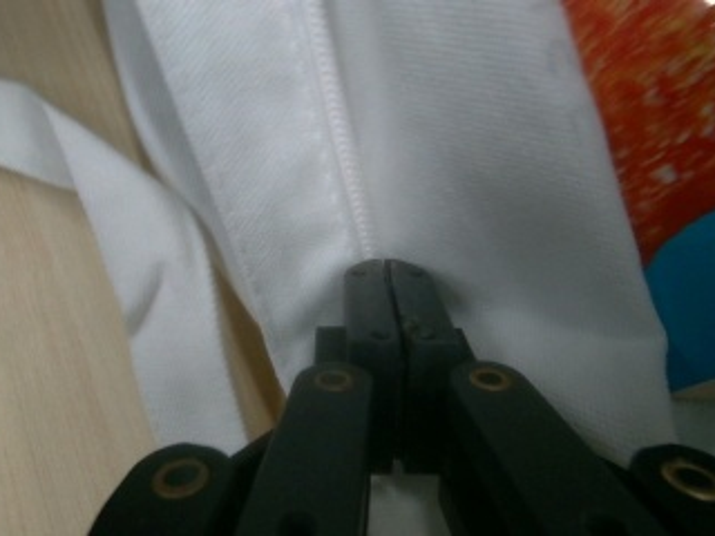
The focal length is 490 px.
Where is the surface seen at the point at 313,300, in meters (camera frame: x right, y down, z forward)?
(-0.010, 0.008, 0.113)

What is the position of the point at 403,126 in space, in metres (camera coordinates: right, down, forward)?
(0.009, -0.029, 0.099)

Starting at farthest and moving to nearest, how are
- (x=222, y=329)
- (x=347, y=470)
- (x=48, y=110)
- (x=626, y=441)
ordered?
(x=48, y=110) > (x=222, y=329) > (x=626, y=441) > (x=347, y=470)

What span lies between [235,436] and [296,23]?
92mm

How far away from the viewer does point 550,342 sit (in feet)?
0.316

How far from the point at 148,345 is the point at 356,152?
2.84 inches

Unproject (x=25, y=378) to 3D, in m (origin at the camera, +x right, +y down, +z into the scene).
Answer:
(-0.094, 0.031, 0.132)

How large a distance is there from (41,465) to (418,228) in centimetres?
12.0

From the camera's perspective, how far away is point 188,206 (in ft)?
0.408

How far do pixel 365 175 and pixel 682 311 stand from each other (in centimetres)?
10.0

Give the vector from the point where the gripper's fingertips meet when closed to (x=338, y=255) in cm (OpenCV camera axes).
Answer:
(-0.8, -0.9, 0.1)

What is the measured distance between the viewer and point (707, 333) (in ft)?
0.458

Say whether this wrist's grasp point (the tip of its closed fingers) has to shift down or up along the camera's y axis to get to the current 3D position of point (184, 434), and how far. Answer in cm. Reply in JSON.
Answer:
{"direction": "down", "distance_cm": 3.3}

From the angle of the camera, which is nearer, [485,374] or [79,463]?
[485,374]

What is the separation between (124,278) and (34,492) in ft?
0.210

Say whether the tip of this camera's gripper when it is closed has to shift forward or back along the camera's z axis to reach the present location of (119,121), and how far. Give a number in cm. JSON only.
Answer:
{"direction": "forward", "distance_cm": 2.9}

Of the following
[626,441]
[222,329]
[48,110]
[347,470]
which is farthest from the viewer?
[48,110]

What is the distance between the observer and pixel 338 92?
0.104 m

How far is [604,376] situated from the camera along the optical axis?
0.292 feet

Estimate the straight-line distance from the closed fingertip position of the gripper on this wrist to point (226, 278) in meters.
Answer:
0.038

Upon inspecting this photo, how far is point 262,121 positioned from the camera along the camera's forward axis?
10.3cm

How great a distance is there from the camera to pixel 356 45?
3.90 inches

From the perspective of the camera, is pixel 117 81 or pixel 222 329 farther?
pixel 117 81

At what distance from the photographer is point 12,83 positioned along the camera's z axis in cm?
14.3

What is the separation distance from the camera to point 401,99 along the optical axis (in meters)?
0.097

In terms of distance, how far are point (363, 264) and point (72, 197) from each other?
0.089 metres
